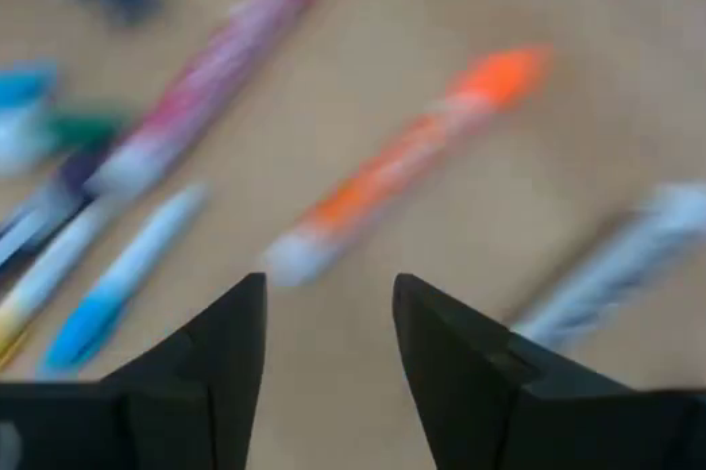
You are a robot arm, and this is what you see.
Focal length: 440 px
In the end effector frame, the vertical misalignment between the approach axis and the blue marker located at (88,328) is 42 millimetres down.
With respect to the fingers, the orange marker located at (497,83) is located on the right.
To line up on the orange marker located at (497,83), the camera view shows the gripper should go up.
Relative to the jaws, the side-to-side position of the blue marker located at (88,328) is 90 millimetres left.
